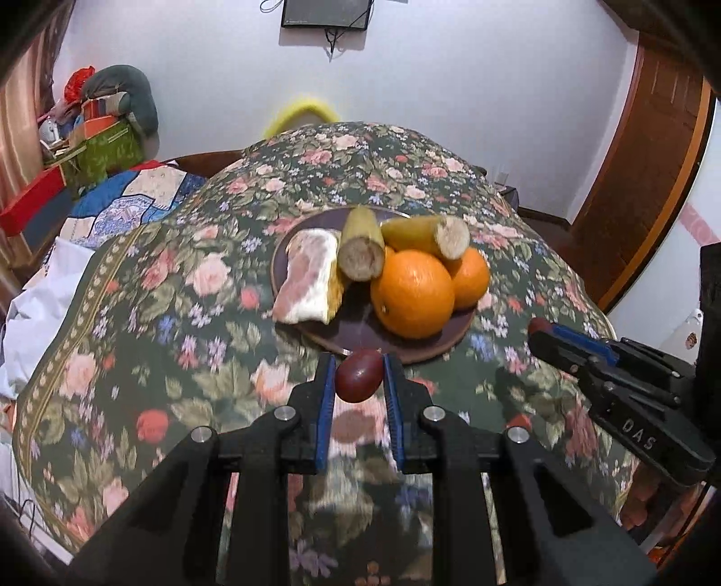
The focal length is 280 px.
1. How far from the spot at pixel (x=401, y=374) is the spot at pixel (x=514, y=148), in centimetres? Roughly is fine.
190 centimetres
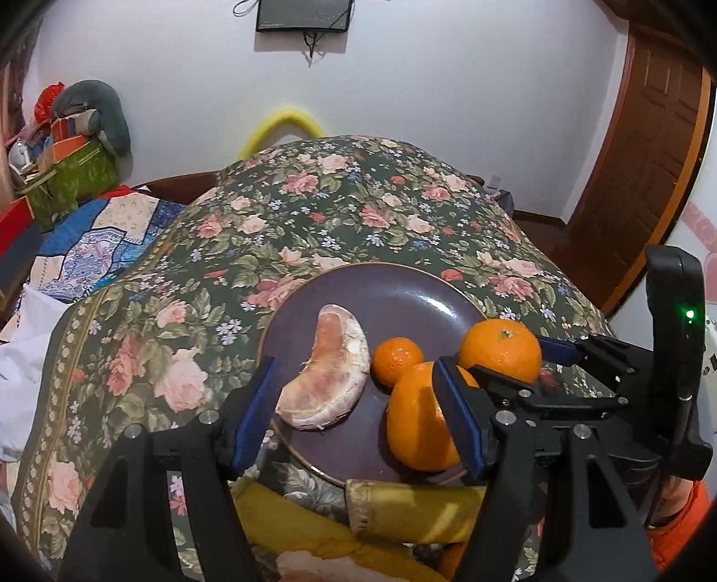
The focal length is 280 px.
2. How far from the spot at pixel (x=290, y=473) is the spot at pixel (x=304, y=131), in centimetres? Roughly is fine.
138 centimetres
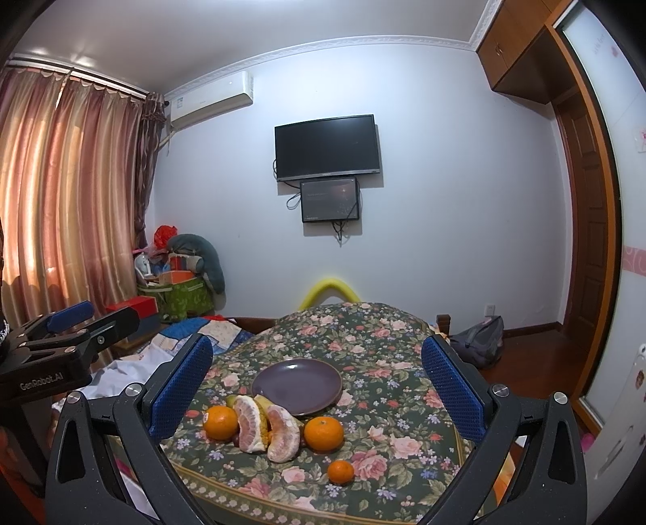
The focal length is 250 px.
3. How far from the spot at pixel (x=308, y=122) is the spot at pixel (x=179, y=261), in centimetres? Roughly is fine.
144 centimetres
